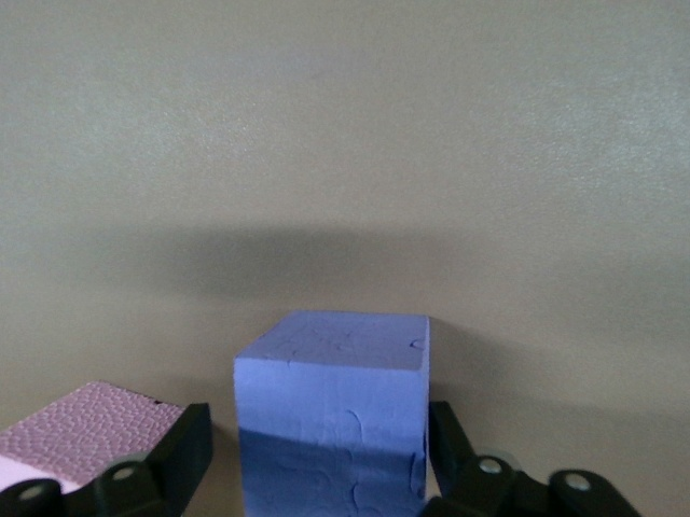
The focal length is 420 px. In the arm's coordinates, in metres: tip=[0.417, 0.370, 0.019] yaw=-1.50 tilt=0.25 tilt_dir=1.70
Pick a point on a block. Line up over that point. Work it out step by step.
Block: pixel (330, 410)
Spot straight below the gripper: (319, 411)
Offset right in the image ≈ 0.014 m
Offset up in the image ≈ 0.019 m
Image right, in the arm's axes = (cos(yaw), sin(yaw)) = (cos(-1.50), sin(-1.50)) = (0.071, -0.997)
Image up, in the arm's axes = (-sin(yaw), cos(yaw)) = (0.997, 0.071)
Move = offset right × image right + offset up × image up = 0.014 × (0.071, -0.997) + 0.019 × (0.997, 0.071) = (0.020, -0.013) m
Goal = tip + move = (0.417, 0.370) + (0.020, -0.013) = (0.437, 0.357) m
Distance to move = √(0.020² + (-0.013)²) = 0.024 m
Already lined up (within 0.02 m)? 0.024 ≥ 0.02, so no
